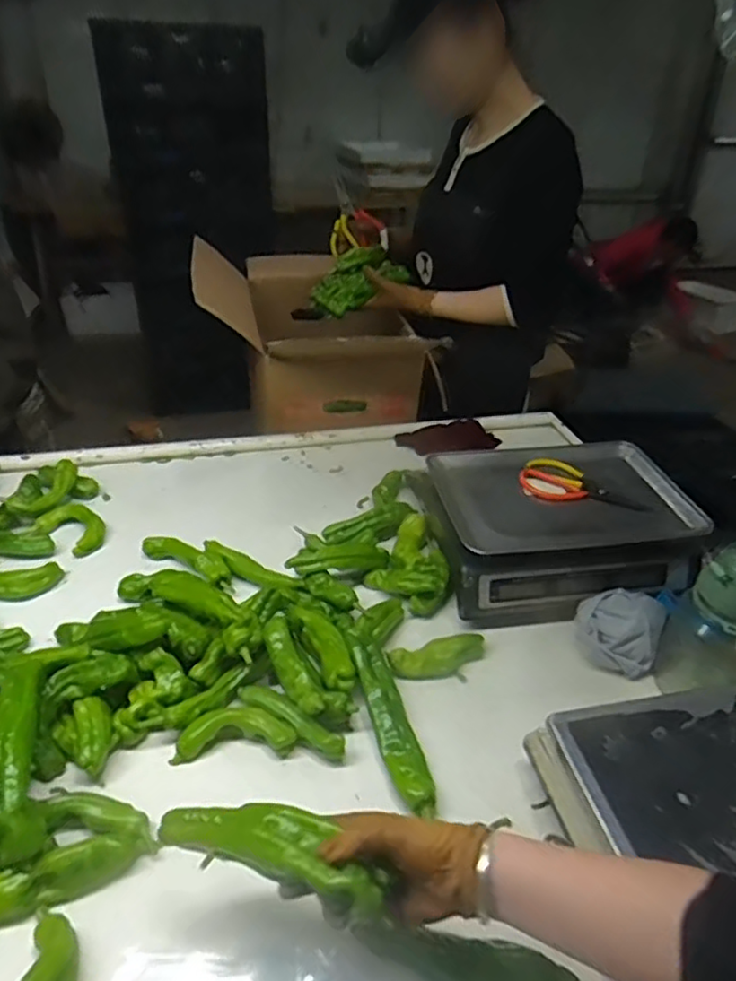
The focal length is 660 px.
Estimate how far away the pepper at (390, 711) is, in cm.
72.0
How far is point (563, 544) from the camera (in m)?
0.866
